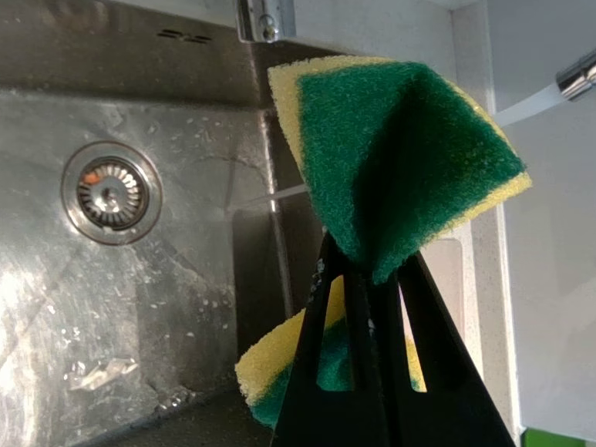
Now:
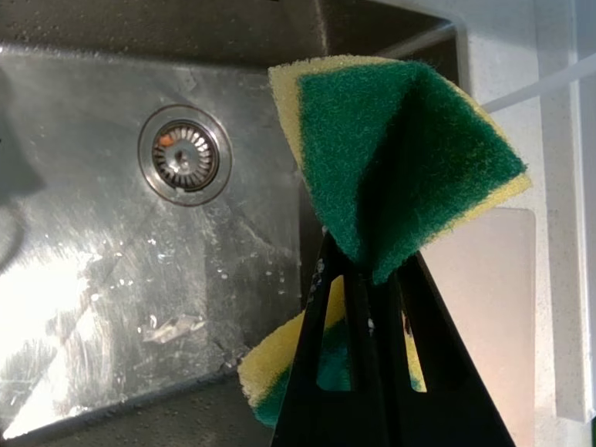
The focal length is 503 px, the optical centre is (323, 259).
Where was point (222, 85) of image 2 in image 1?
[150, 120]
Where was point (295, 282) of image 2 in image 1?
[231, 317]
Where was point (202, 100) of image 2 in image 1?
[129, 136]
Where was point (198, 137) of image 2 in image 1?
[126, 174]
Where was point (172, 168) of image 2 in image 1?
[98, 206]
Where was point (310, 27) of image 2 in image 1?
[239, 66]
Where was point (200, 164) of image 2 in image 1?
[129, 201]
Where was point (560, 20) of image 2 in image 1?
[476, 61]
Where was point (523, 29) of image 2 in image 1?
[443, 69]
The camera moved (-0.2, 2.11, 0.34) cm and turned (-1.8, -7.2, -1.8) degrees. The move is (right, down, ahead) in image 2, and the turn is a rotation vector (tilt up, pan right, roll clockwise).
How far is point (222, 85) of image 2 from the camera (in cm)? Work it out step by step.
Match in image 1: (150, 120)
Lens distortion: small
Corrected for the turn = (150, 120) rotated by (1.8, 7.2, 1.8) degrees = (221, 104)
Parallax in y = 104 - 85 = 19 px
Pixels from centre = 104 - 259 = -155 px
Depth = (focal length * move down - pixels from centre * move ahead) / parallax = (503 * 2.11 - (-155) * 0.34) / 19 = (1061.33 - (-52.7)) / 19 = 1114.03 / 19 = 58.6 cm
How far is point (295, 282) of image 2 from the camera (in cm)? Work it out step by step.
Match in image 1: (231, 317)
Lens distortion: small
Corrected for the turn = (231, 317) rotated by (1.8, 7.2, 1.8) degrees = (294, 298)
Parallax in y = 298 - 282 = 16 px
Pixels from centre = 298 - 259 = 39 px
Depth = (focal length * move down - pixels from centre * move ahead) / parallax = (503 * 2.11 - 39 * 0.34) / 16 = (1061.33 - 13.26) / 16 = 1048.07 / 16 = 65.5 cm
